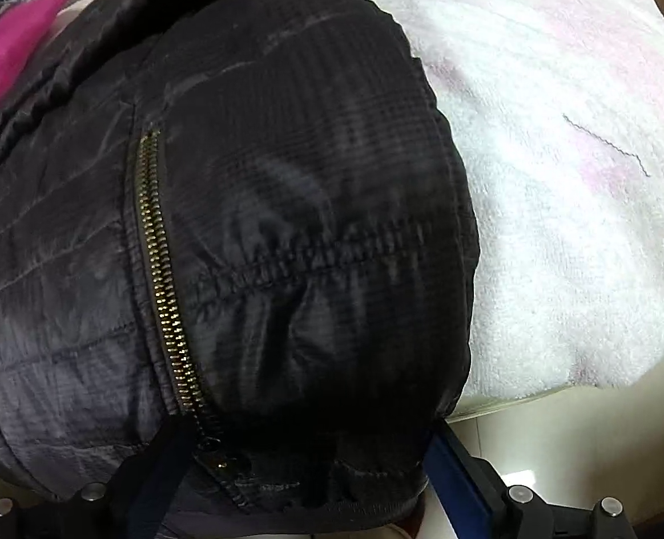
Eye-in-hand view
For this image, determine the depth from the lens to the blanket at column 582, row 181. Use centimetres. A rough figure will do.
11
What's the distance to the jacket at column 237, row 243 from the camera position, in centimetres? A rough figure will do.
11
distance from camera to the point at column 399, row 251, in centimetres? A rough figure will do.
10
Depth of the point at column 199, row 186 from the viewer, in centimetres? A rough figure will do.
12
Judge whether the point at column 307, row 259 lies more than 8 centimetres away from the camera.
Yes.
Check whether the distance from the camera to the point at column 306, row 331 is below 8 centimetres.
No.
